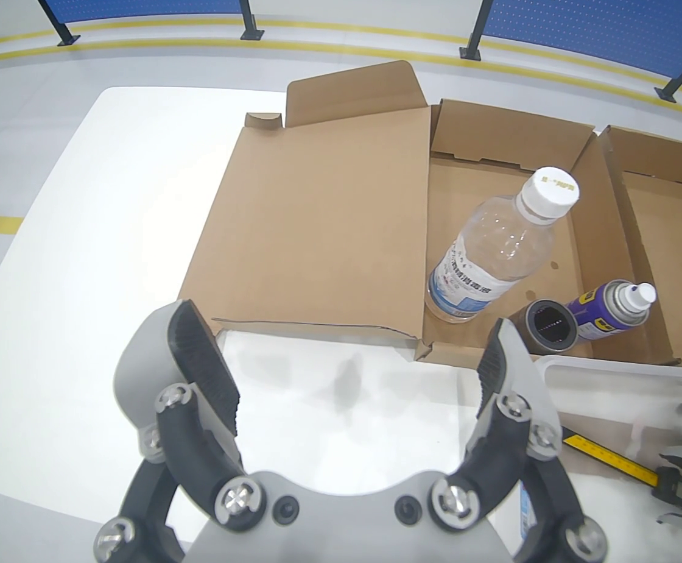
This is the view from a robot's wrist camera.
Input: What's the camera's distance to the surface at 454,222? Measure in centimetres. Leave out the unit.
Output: 37.9
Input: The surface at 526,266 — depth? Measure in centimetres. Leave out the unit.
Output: 20.6
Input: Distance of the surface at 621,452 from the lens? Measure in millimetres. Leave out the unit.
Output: 264
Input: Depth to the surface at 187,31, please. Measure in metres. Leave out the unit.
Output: 1.998
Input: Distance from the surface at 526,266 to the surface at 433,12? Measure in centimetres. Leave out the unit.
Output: 237.0
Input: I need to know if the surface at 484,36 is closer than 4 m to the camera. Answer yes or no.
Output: yes
